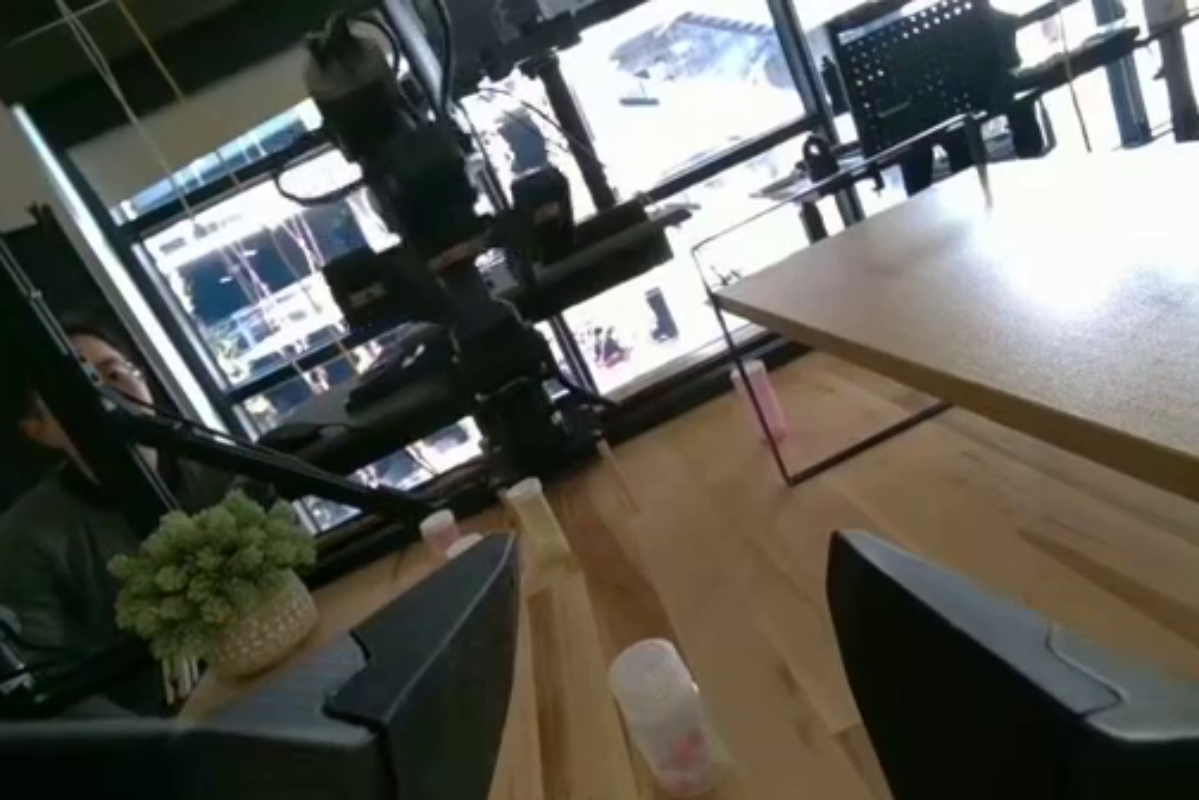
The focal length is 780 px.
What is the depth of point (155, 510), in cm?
71.5
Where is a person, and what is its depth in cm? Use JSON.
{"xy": [46, 553], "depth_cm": 112.1}
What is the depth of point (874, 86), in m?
2.276
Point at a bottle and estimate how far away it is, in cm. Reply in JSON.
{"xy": [664, 710], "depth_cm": 31.4}
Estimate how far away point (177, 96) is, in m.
2.933
